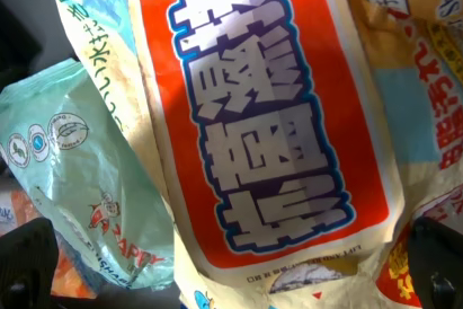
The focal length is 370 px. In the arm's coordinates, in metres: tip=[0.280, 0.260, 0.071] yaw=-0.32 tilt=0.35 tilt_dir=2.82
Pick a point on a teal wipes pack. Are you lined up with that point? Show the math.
Teal wipes pack: pixel (59, 141)
Spot straight below the gripper: (224, 239)
Offset right in the picture: about -0.077 m
Offset up in the picture: about 0.000 m
Picture right, in the arm's axes = (cos(yaw), sin(yaw)) = (cos(-0.32), sin(-0.32)) = (0.949, -0.315)
Picture up, in the arm's axes = (-sin(yaw), cos(yaw)) = (0.315, 0.949)
Move = offset right * picture right + offset up * picture up = -0.077 * (0.949, -0.315) + 0.000 * (0.315, 0.949) = (-0.073, 0.024) m
Target = tip + move = (0.280, 0.260) + (-0.073, 0.024) = (0.207, 0.284) m
Distance to move = sqrt((-0.073)^2 + 0.024^2) = 0.077 m
Lined up (within 0.02 m)? 0.077 >= 0.02, so no
